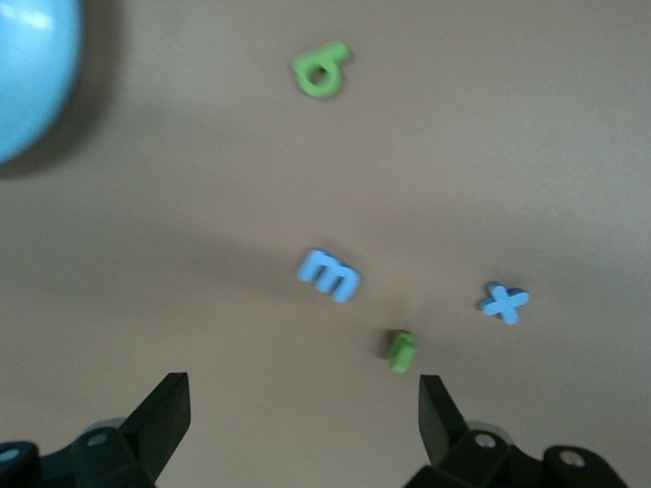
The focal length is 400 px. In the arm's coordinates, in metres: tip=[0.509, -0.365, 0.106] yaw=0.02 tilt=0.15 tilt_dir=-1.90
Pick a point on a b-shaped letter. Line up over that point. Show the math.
B-shaped letter: pixel (320, 71)
Spot straight below the gripper: (321, 301)
Error right in the picture: about 0.003 m
Error up in the picture: about 0.148 m
Picture right, in the arm's axes = (cos(yaw), sin(yaw)) = (cos(0.02), sin(0.02)) = (1.000, 0.020)
Picture up, in the arm's axes = (-sin(yaw), cos(yaw)) = (-0.020, 1.000)
Move = error right * picture right + error up * picture up = 0.003 * (1.000, 0.020) + 0.148 * (-0.020, 1.000) = (0.000, 0.148) m
New position = tip + move = (0.509, -0.365) + (0.000, 0.148) = (0.509, -0.217) m
Distance to move = sqrt(0.000^2 + 0.148^2) = 0.148 m
Already lined up (within 0.02 m)? 0.148 >= 0.02, so no
